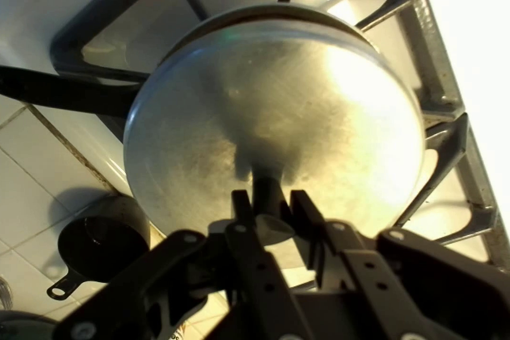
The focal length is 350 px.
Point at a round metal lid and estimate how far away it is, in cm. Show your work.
Pixel: (276, 98)
Edges: (126, 125), (423, 129)
Size in pixels = sqrt((423 - 126)**2 + (129 - 125)**2) = 297 px
Physical size ~ 13.8 cm
Distance from the camera = focal length * physical size / size in pixels = 350 * 13.8 / 297 = 16.3 cm
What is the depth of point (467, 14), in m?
0.24
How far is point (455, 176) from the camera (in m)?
0.32
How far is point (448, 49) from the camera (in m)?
0.26
